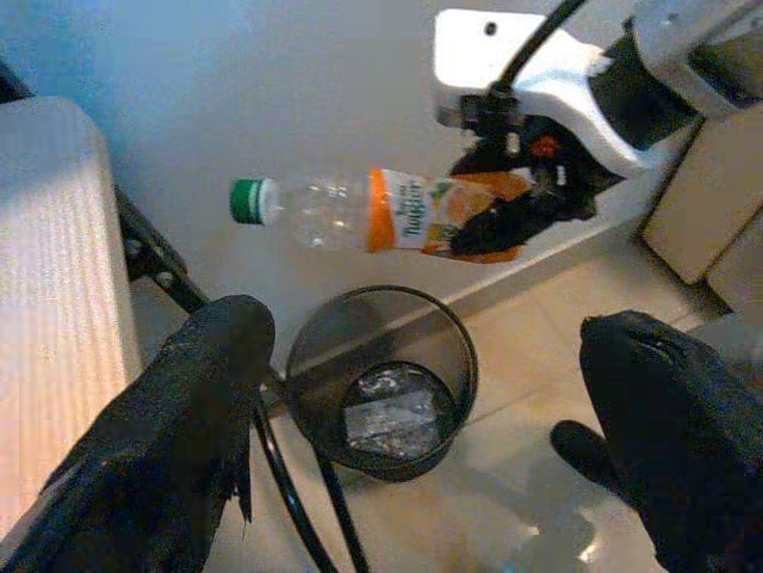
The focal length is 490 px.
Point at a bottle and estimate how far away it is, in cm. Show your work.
Pixel: (385, 209)
Opposite edges: (231, 210), (473, 217)
Size in the image = sqrt((473 - 231)**2 + (217 - 210)**2) = 242 px
Physical size ~ 15.3 cm
Depth = focal length * physical size / size in the image = 490 * 15.3 / 242 = 31.0 cm
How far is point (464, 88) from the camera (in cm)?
18.9
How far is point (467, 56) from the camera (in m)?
0.191
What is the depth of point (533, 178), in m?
0.237
